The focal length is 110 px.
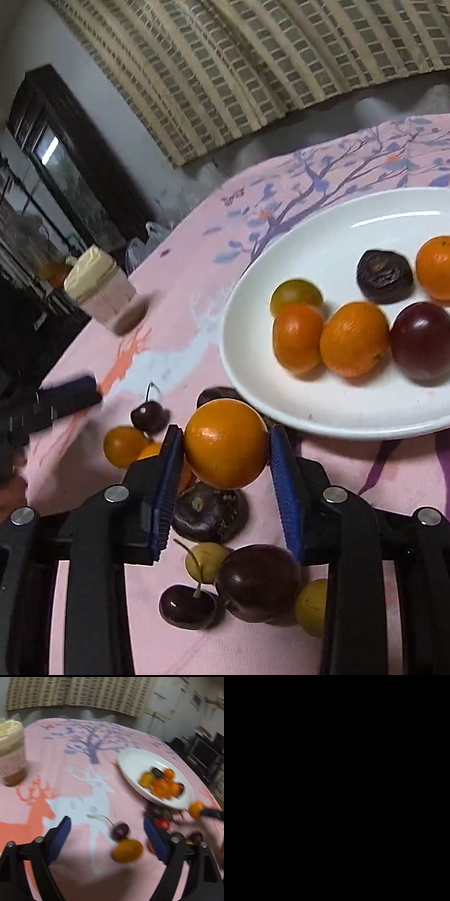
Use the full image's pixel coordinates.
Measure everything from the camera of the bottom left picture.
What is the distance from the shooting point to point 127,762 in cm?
31.4

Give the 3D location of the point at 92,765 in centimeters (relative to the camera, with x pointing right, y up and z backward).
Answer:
(-4.9, 6.2, -27.9)

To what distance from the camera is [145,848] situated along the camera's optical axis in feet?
0.517

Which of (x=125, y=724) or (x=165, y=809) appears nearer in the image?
(x=165, y=809)

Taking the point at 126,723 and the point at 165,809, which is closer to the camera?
the point at 165,809

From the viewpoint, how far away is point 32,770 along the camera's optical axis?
203mm

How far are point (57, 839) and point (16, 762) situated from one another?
0.552 ft

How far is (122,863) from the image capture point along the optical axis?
0.434ft

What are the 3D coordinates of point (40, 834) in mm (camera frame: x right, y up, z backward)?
(-102, -65, -126)

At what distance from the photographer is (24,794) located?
0.158m

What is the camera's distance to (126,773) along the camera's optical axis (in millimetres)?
231

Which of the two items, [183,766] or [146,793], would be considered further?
[183,766]

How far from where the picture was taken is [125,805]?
0.703ft

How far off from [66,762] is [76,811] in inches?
5.79

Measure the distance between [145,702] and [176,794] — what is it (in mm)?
1060

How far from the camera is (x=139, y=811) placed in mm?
214

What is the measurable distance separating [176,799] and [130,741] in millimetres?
385
